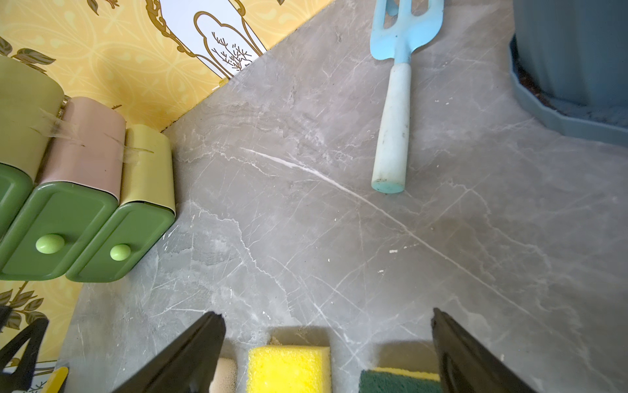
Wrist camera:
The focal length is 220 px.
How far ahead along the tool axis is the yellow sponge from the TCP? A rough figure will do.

around 35mm

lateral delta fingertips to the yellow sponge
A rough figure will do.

left by 26mm

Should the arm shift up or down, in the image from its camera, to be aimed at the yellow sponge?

down

